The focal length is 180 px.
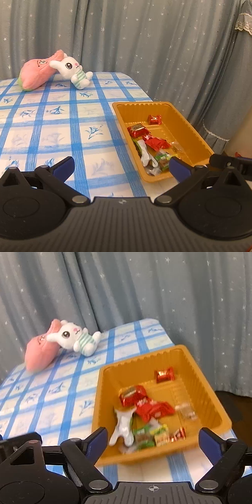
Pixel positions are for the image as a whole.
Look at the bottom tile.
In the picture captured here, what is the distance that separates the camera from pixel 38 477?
5.8 cm

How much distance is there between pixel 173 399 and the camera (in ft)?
1.289

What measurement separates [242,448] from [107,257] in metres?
0.878

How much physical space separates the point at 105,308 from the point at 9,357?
63.7cm

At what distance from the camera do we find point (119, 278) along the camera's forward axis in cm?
79.9

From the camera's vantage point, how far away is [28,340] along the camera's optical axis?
914 millimetres

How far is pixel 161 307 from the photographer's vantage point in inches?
34.85

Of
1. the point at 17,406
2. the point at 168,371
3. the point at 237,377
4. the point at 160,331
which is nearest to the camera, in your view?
the point at 168,371

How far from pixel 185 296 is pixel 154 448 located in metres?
0.792

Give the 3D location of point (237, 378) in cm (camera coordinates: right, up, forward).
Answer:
(76.3, 0.5, 114.4)

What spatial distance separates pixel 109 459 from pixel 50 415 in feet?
0.975

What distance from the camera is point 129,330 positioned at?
2.580ft

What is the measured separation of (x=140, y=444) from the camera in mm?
287

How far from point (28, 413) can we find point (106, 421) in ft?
1.079

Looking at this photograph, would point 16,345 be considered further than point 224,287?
Yes

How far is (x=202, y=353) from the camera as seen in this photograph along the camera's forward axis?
40.58 inches

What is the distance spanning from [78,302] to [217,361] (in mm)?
916

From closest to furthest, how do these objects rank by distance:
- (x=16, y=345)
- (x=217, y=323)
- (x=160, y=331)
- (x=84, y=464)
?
(x=84, y=464)
(x=160, y=331)
(x=16, y=345)
(x=217, y=323)

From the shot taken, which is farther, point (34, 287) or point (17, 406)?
point (34, 287)

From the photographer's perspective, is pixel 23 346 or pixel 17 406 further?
pixel 23 346

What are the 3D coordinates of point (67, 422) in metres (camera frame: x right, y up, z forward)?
(-0.148, -0.106, 0.444)

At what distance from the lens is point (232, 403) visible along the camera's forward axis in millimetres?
1194

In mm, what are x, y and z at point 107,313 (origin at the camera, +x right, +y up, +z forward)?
(-95, 303, 856)
